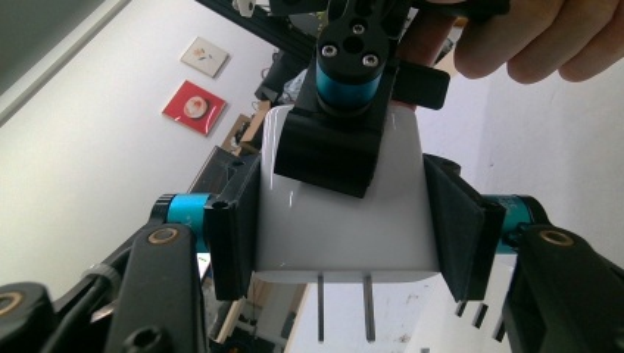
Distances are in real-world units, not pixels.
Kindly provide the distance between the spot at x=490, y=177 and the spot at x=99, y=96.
378 cm
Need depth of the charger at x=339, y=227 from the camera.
9 cm
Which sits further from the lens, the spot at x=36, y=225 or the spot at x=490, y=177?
The spot at x=36, y=225
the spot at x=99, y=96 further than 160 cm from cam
Yes
